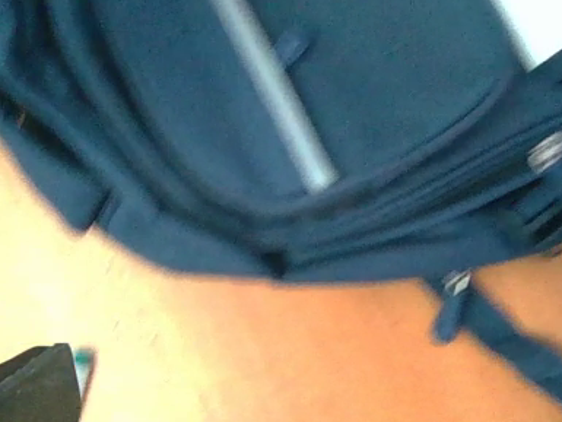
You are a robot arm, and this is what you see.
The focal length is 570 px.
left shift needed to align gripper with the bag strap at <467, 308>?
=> no
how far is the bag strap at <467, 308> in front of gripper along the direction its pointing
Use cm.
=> 17.7 cm
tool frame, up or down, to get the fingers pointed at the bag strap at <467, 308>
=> down
